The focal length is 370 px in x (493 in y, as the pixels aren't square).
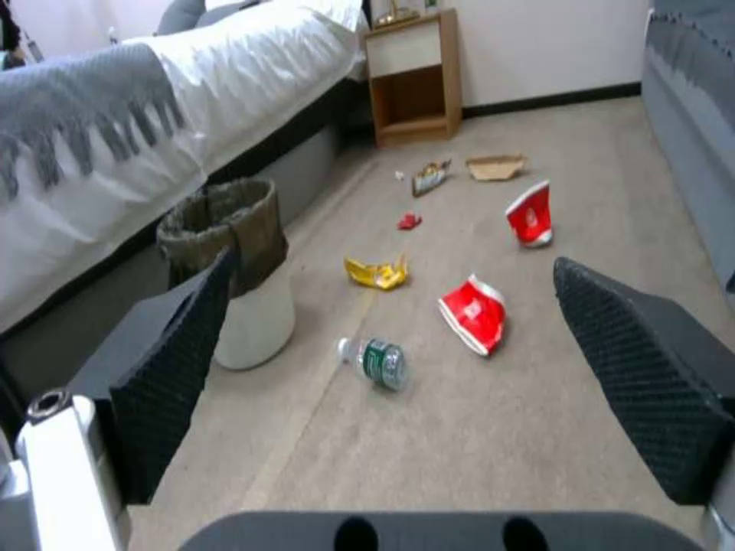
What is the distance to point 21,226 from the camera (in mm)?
689

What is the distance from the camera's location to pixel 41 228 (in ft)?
2.351

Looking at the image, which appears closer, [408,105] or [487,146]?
[487,146]

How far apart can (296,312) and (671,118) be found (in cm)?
109.6

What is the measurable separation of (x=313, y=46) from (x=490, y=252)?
0.961 metres

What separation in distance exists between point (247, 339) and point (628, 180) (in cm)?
111.2

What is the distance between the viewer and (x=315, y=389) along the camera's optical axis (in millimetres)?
722

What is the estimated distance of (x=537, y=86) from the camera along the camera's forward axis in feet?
6.042

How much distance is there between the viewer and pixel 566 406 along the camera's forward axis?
56.7 centimetres

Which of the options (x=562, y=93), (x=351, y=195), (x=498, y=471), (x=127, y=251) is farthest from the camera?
(x=562, y=93)

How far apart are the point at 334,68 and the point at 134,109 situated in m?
0.907

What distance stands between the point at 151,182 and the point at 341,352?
0.575 metres

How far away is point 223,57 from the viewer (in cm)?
109.7

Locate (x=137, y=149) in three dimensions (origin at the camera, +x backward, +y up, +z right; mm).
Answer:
(-869, 221, -536)

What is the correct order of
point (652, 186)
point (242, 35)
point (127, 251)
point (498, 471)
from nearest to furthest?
point (498, 471) → point (127, 251) → point (652, 186) → point (242, 35)

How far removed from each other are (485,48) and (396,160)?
0.651m

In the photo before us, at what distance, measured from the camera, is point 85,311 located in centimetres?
86.4

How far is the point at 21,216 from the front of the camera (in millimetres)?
689

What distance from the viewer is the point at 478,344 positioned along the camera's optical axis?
686mm

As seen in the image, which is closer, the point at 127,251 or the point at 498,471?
the point at 498,471

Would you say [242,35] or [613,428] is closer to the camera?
[613,428]

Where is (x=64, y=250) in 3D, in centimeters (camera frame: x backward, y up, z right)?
(-75.3, 3.8, -61.3)

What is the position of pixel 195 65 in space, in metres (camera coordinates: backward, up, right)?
(-1.014, 0.429, -0.467)
